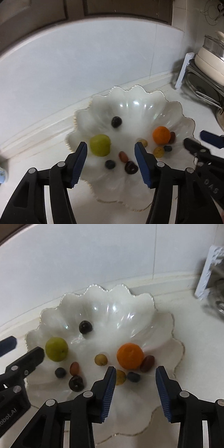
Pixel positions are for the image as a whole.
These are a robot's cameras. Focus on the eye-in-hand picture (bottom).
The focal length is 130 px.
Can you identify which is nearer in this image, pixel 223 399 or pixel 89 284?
pixel 223 399

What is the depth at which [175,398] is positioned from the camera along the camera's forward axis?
0.07 meters

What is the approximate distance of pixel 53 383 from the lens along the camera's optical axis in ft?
0.73

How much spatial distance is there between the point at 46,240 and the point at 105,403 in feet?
0.87

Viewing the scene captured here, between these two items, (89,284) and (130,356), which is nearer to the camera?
(130,356)

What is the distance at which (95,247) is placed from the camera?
0.694ft

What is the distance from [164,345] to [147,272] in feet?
0.62

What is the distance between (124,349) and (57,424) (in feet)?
0.54

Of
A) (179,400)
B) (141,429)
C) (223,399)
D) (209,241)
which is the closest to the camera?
(179,400)

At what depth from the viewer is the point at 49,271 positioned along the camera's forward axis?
8.91 inches

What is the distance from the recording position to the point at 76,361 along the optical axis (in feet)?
0.83

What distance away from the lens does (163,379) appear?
0.09 meters

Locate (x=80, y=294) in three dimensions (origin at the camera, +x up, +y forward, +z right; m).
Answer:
(0.090, 0.276, -0.071)

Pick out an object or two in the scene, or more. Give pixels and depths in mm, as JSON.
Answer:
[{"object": "white scalloped bowl", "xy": [112, 299], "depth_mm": 268}]

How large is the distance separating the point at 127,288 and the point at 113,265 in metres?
0.06

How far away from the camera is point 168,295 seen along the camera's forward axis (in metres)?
0.32

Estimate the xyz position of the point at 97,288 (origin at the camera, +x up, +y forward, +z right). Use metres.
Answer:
(0.103, 0.270, -0.034)

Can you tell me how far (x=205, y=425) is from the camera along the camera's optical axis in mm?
142
